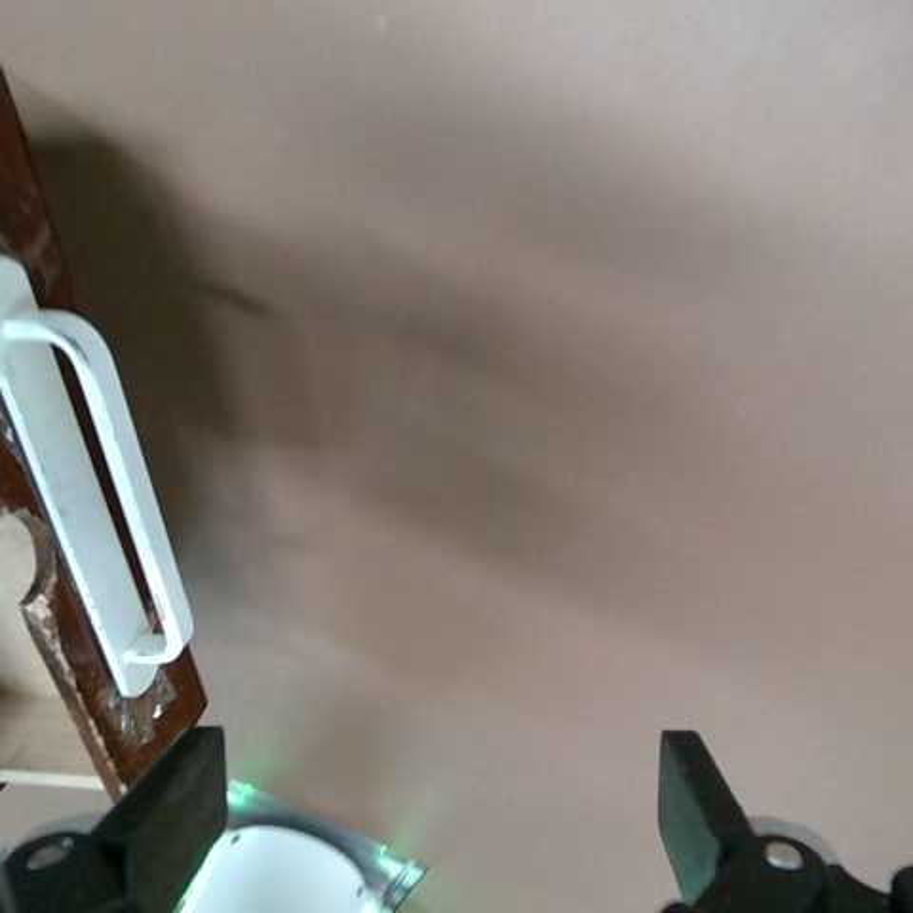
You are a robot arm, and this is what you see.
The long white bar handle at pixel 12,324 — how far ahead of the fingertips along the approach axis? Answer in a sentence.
In the gripper's forward direction, the gap from the tips to the long white bar handle at pixel 12,324 measures 12.7 centimeters.
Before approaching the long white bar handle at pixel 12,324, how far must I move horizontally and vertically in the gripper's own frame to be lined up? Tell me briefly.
You'd move 16.6 centimeters to the left and 8.6 centimeters up.
